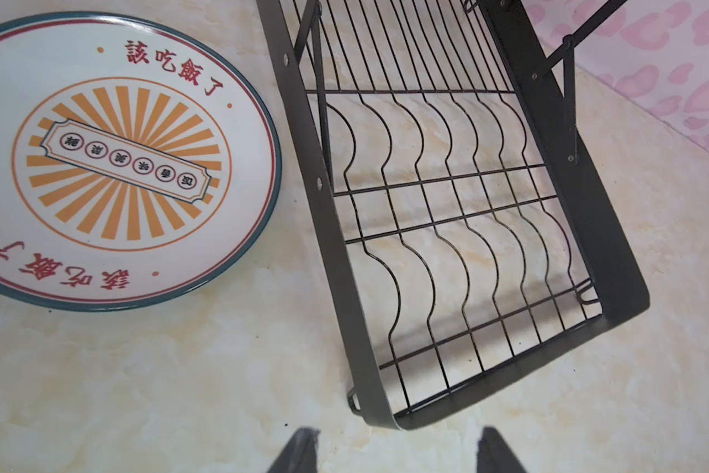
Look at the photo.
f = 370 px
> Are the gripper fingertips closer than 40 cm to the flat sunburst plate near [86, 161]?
Yes.
